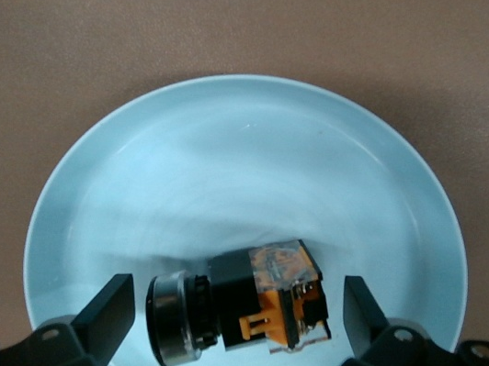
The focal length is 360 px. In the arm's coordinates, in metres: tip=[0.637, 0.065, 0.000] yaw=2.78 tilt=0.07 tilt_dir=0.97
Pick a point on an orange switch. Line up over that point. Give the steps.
Orange switch: at (258, 305)
Spot straight below the gripper: (238, 295)
Error right in the picture ≈ 0.010 m
Error up in the picture ≈ 0.015 m (measured in the arm's xy plane; from this camera angle, the point appears below the landing spot)
Picture right, in the arm's axes = (cos(yaw), sin(yaw)) = (cos(2.78), sin(2.78)) = (-0.935, 0.354)
Picture up, in the arm's axes = (-sin(yaw), cos(yaw)) = (-0.354, -0.935)
Move = error right × picture right + error up × picture up = 0.010 × (-0.935, 0.354) + 0.015 × (-0.354, -0.935) = (-0.015, -0.010) m
Goal = tip + move = (0.637, 0.065) + (-0.015, -0.010) = (0.622, 0.055) m
Length of the move = √((-0.015)² + (-0.010)²) = 0.018 m
Lined up to begin with (within 0.02 m)? 0.018 < 0.02, so yes
